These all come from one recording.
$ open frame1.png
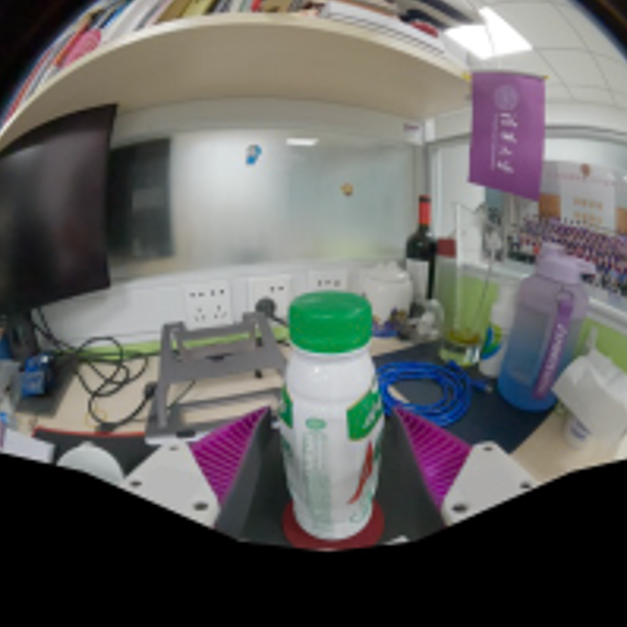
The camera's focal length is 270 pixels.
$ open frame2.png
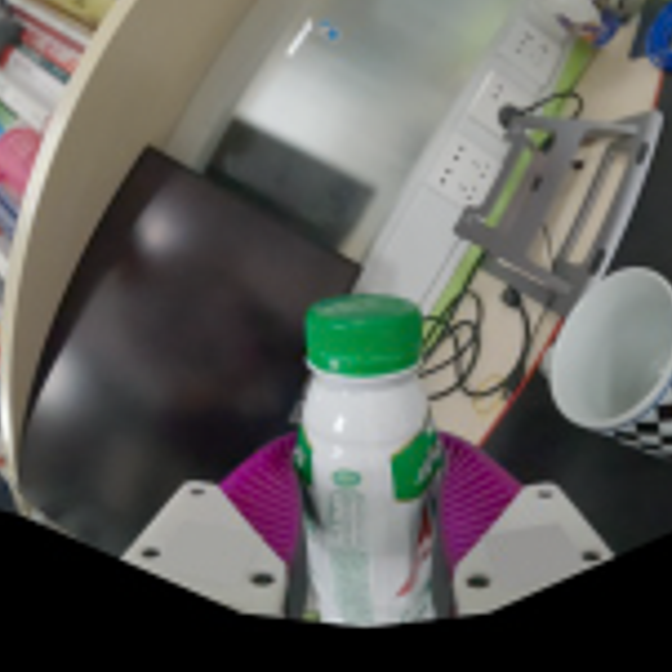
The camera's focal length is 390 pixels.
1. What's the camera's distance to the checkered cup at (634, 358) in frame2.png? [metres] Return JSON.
{"value_m": 0.167}
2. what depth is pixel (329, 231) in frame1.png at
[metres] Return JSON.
{"value_m": 0.540}
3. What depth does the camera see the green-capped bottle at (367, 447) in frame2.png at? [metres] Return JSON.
{"value_m": 0.107}
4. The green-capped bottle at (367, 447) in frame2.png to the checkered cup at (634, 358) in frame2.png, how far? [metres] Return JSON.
{"value_m": 0.165}
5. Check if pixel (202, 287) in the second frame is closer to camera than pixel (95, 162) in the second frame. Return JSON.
{"value": false}
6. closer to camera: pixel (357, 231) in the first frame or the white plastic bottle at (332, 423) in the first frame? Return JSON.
{"value": "white plastic bottle at (332, 423) in the first frame"}
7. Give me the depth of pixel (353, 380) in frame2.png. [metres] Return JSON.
{"value_m": 0.105}
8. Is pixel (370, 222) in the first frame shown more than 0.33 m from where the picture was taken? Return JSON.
{"value": true}
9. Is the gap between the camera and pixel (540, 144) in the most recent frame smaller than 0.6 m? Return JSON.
{"value": true}
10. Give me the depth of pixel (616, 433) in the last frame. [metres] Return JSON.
{"value_m": 0.137}
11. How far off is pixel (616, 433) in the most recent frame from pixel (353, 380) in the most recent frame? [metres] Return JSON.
{"value_m": 0.128}
